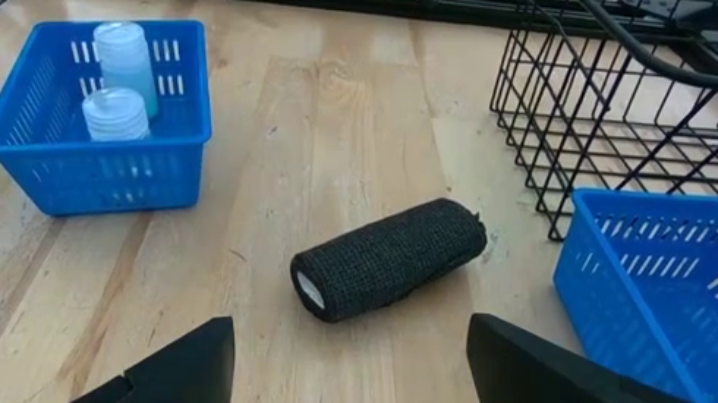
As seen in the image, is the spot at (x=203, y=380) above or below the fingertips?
The spot at (x=203, y=380) appears below the fingertips in the image.

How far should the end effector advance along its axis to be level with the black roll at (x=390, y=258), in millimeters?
About 124 mm.

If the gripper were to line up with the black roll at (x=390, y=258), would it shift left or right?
It's right for the black roll at (x=390, y=258).

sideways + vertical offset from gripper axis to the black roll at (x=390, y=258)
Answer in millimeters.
You'd move 32 mm right and 30 mm down.

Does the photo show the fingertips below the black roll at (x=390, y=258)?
Yes.

